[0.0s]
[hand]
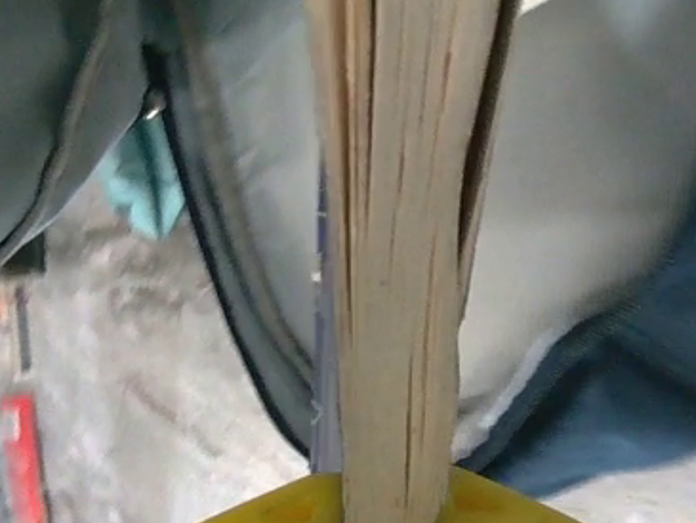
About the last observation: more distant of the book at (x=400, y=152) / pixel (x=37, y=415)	pixel (x=37, y=415)
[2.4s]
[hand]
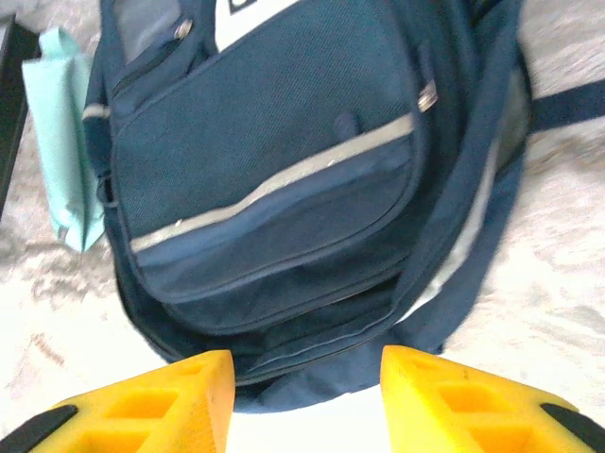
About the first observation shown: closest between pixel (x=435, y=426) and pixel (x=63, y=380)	pixel (x=435, y=426)
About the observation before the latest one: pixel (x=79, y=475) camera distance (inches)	25.1
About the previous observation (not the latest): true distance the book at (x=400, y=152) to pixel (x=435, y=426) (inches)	1.0
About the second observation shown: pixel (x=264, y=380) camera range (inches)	8.9
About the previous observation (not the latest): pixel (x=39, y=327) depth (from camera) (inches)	26.3
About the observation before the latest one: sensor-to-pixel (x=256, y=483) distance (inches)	17.8
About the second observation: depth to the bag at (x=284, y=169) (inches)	9.1
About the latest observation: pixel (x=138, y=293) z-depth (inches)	11.9
